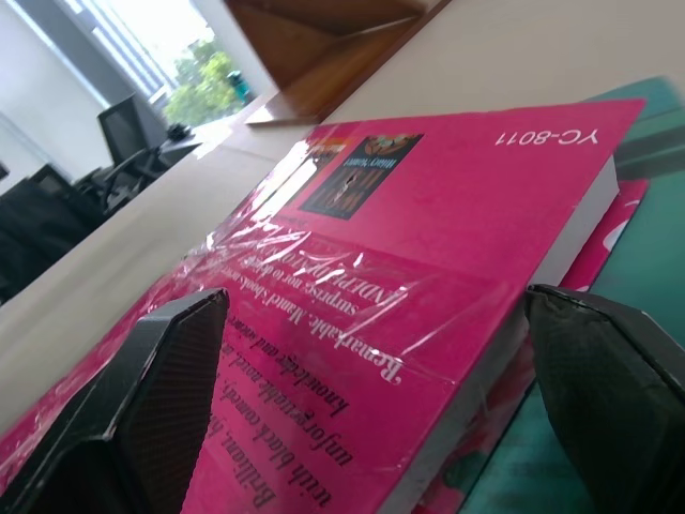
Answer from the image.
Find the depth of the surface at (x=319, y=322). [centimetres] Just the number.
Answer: 12.2
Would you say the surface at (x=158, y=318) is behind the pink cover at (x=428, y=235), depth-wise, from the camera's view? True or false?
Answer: False.
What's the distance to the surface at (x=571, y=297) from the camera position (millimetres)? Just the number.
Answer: 80
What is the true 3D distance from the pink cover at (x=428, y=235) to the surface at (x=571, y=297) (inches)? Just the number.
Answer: 1.9
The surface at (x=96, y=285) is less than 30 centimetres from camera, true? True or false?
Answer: False.
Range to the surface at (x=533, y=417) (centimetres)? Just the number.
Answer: 9.6
